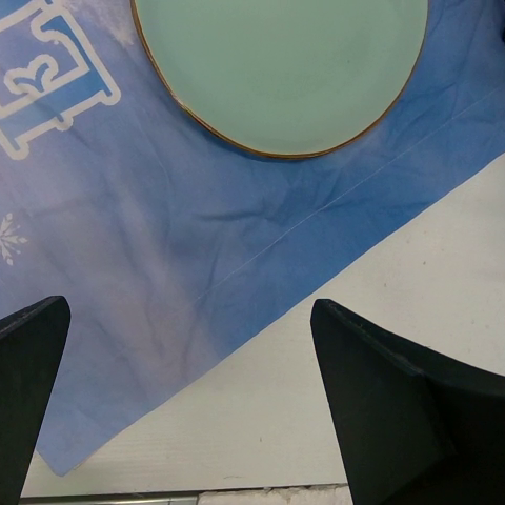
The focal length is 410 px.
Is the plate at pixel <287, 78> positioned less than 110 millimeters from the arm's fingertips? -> no
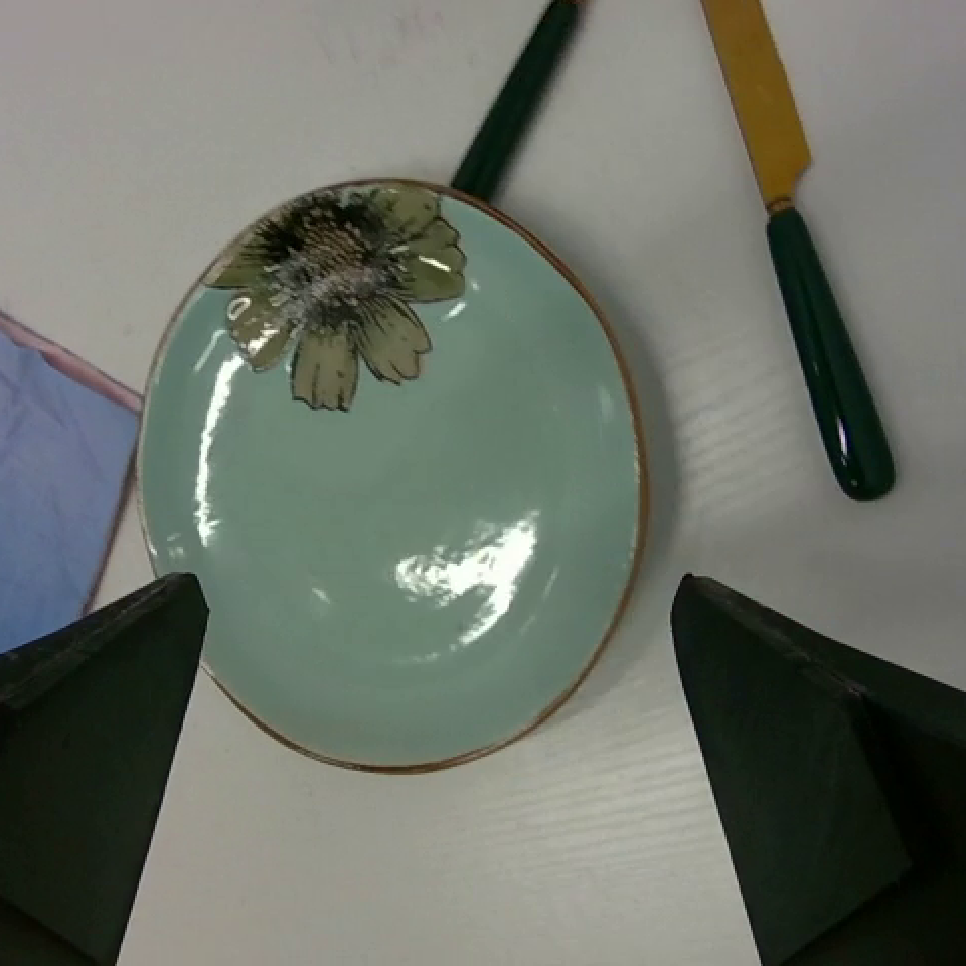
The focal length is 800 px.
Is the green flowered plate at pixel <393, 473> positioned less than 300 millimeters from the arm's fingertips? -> yes
